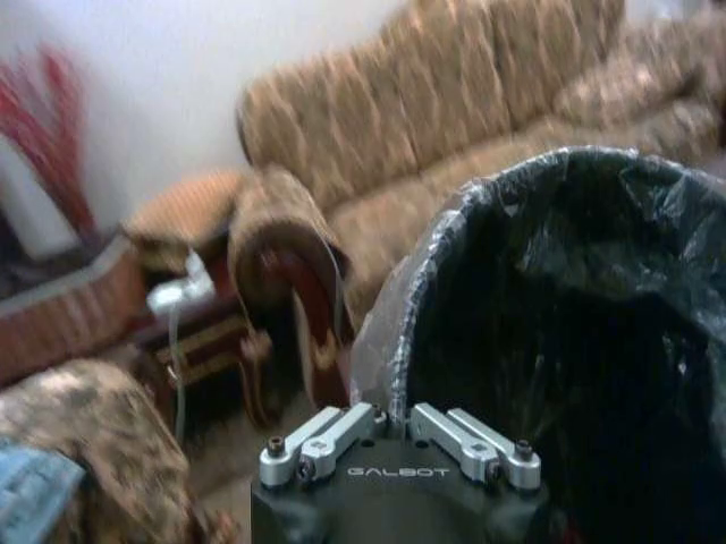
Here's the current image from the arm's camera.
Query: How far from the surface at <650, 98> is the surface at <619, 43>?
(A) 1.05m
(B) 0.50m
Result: B
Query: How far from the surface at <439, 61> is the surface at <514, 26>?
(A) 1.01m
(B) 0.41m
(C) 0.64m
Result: B
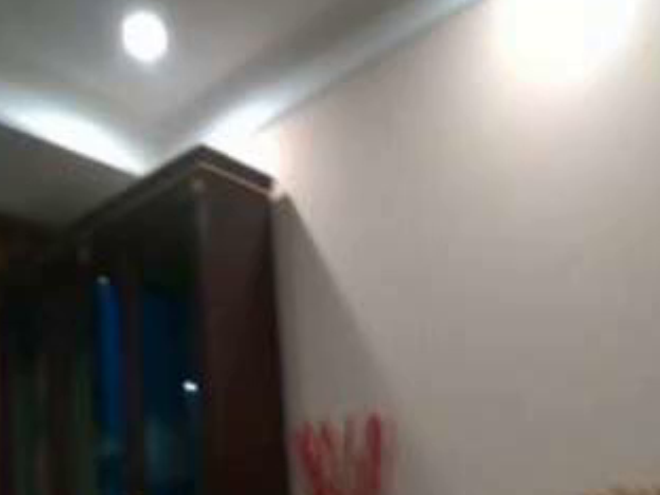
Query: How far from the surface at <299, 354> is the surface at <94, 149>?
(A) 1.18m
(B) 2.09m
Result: A
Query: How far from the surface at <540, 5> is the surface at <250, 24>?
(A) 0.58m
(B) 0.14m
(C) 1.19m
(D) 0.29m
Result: C
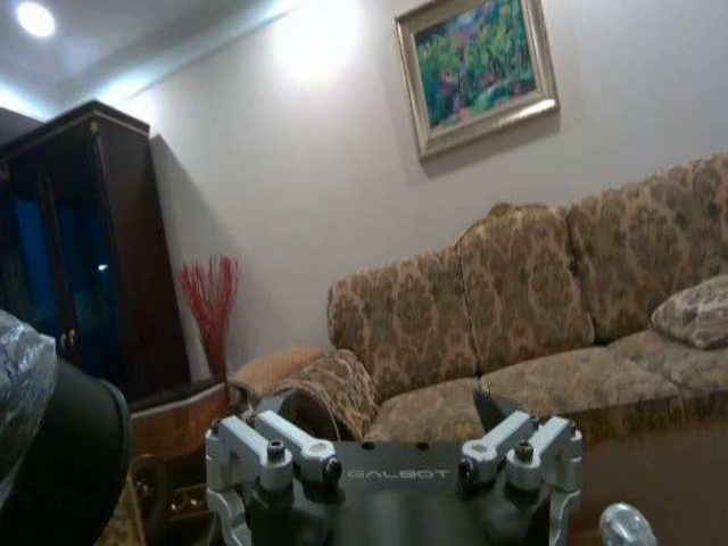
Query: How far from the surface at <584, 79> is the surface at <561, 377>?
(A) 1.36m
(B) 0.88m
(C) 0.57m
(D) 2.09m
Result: A
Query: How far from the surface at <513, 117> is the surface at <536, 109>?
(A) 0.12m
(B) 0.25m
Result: A
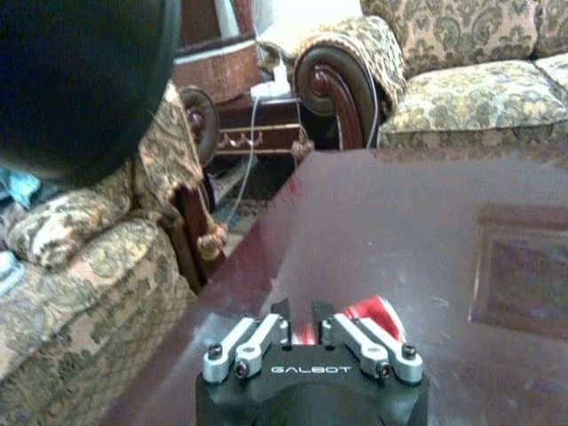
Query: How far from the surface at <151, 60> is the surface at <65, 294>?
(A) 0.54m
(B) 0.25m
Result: A
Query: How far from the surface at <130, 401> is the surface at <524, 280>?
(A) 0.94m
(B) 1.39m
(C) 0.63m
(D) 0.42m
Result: D
